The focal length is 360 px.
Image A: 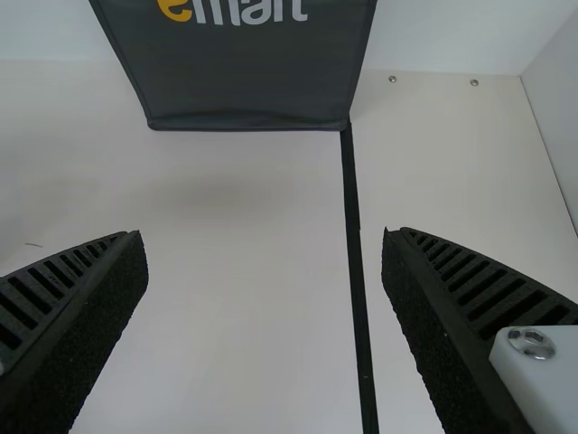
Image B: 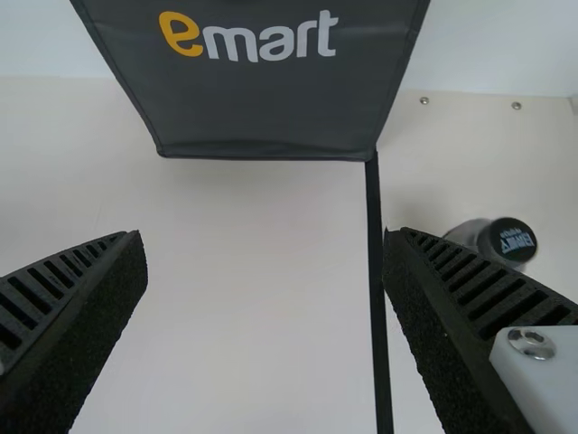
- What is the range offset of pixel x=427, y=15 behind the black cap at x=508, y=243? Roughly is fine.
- 15 cm
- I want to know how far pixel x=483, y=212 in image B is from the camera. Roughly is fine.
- 47 cm
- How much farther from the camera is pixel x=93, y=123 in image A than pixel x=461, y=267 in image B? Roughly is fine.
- 43 cm
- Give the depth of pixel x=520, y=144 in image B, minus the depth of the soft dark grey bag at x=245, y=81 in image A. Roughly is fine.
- 7 cm
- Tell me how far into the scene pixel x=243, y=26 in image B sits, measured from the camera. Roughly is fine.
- 28 cm
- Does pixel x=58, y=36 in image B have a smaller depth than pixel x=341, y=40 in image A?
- no
